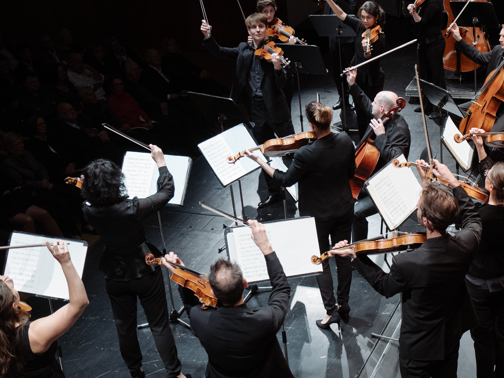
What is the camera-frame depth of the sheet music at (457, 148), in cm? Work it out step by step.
Opposite edges: (447, 117), (465, 171)
True size across the line of sight: about 40.8 cm
Size in the image = sqrt((465 - 447)^2 + (171 - 117)^2) = 57 px
Focal length: about 670 px
Distance = focal length * true size / size in the image = 670 * 40.8 / 57 = 479.6 cm
